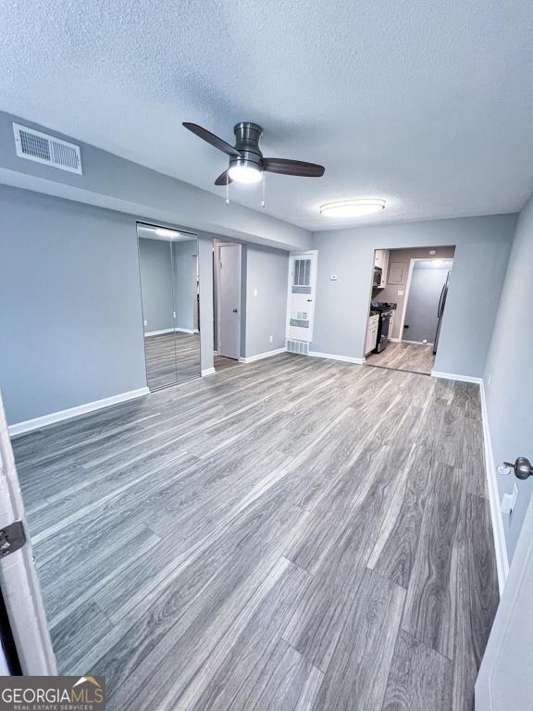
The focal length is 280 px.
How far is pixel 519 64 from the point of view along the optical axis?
139cm

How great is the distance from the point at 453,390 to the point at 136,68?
4.93m

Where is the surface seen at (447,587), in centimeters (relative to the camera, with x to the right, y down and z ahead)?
(92, 118, 142)

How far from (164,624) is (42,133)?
10.6ft

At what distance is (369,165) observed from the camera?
8.46 feet

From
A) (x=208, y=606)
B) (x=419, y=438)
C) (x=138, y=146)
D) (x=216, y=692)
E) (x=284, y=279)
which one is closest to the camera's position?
(x=216, y=692)

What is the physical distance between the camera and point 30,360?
8.80 ft

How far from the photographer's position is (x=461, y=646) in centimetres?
117

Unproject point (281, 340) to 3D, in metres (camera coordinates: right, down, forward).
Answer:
(0.35, -0.35, 6.29)

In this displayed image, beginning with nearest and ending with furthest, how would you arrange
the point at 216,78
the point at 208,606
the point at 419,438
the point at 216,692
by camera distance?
the point at 216,692 → the point at 208,606 → the point at 216,78 → the point at 419,438

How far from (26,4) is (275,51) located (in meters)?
1.10

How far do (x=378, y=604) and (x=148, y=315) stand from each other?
357 cm

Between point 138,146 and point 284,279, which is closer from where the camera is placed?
point 138,146

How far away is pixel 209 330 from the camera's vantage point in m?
4.55

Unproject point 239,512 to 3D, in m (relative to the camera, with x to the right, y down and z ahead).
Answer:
(-0.18, 1.05, 1.85)

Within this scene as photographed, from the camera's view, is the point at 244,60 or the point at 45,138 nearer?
the point at 244,60

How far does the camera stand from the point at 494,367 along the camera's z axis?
10.6ft

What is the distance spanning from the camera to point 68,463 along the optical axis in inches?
90.4

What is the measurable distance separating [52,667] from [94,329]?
9.67 feet

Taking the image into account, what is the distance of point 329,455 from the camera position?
2.52 meters

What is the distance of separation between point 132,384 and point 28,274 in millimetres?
1592

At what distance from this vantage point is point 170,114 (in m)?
1.92

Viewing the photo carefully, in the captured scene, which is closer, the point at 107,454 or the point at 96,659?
the point at 96,659
